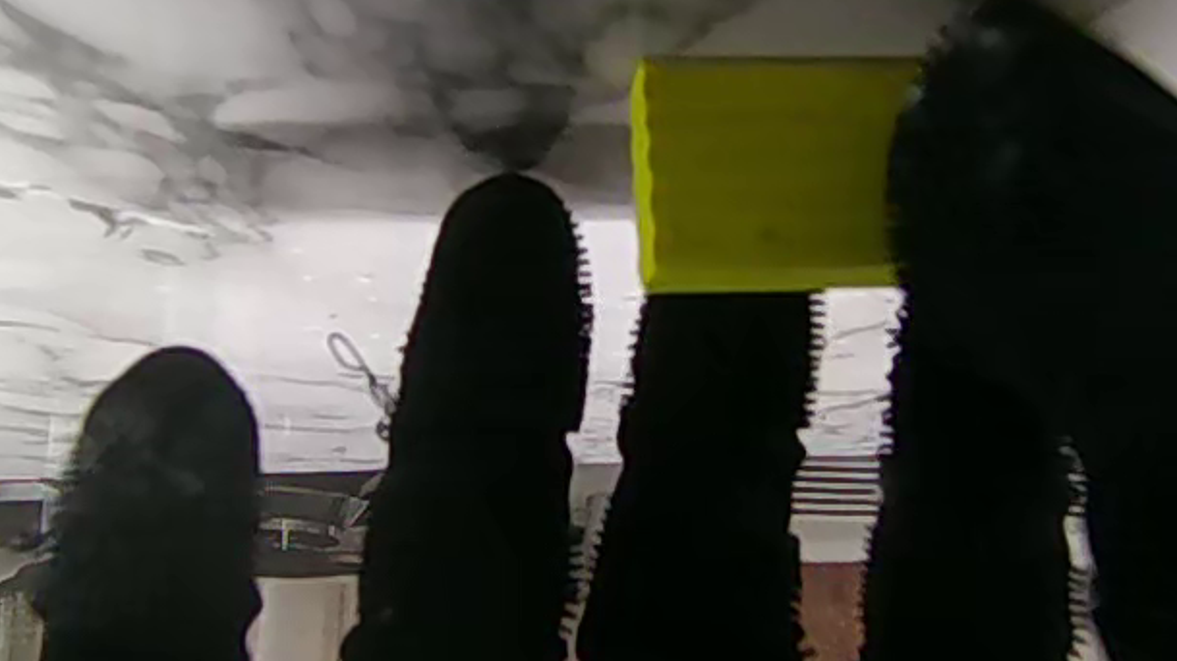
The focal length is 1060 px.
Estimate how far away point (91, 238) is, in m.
0.13
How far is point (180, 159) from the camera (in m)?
0.11
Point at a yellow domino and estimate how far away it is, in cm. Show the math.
Position in the image: (756, 126)
Opposite edges: (775, 58), (775, 290)
Size in the image = 290 − 58 = 232 px
Real size ≈ 2.0 cm
Depth = focal length × real size / size in the image = 1060 × 2.0 / 232 = 9.1 cm
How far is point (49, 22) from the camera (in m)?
0.08
